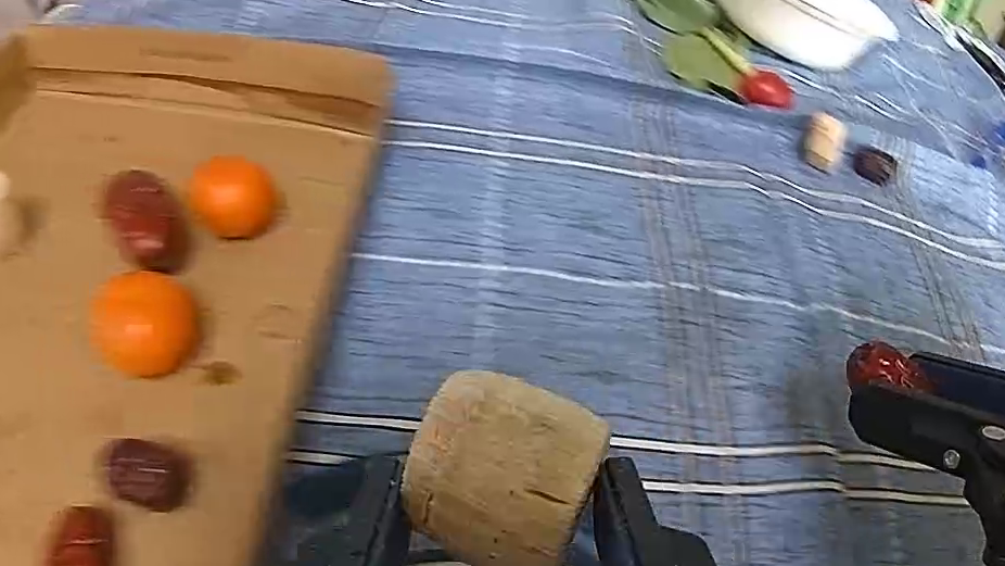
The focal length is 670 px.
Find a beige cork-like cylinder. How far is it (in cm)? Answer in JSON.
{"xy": [504, 473], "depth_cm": 9.9}
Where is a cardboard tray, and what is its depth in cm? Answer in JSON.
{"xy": [203, 82], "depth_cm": 27.4}
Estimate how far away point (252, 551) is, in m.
0.162
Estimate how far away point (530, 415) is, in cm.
10.7
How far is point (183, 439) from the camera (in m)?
0.184
